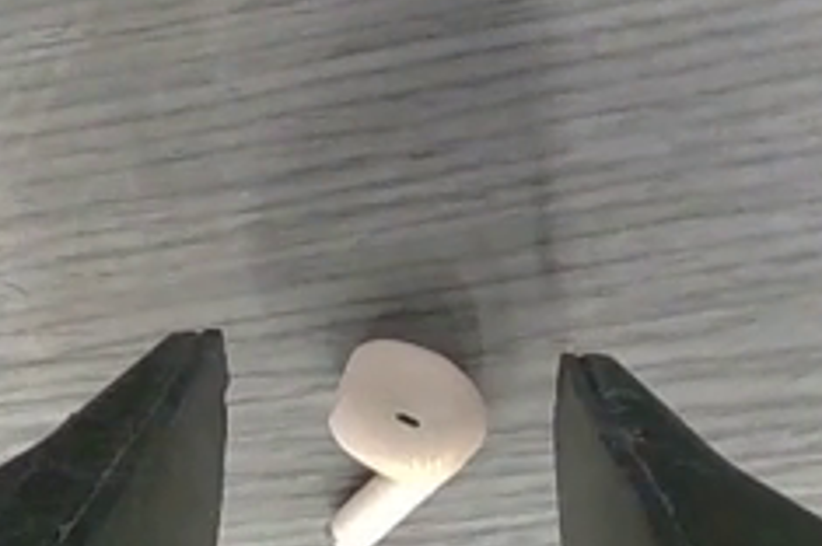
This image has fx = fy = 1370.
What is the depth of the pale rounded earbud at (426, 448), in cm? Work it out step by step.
True size ~ 1.5 cm
Edge pixels: (344, 448), (477, 448)
Size in the image = 477 - 344 = 133 px
Depth = focal length * true size / size in the image = 1370 * 1.5 / 133 = 15.5 cm
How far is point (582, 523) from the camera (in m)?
0.126
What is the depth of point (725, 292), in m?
0.156
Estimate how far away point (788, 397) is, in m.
0.162
